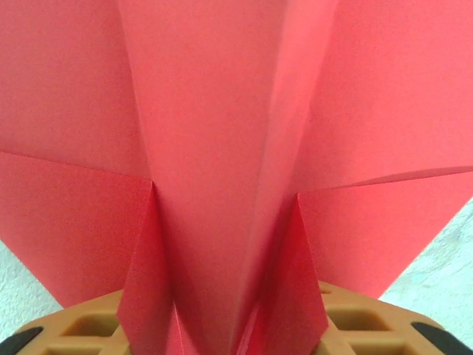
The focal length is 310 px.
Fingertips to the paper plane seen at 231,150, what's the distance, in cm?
4.8

